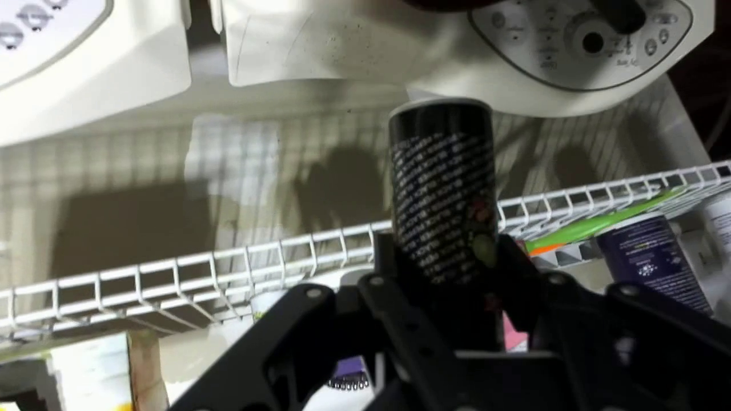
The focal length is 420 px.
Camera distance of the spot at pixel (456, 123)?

5.8 in

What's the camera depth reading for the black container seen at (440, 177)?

5.7 in

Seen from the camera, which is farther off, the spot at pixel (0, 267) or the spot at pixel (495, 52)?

the spot at pixel (0, 267)

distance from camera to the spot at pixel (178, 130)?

27.4 in

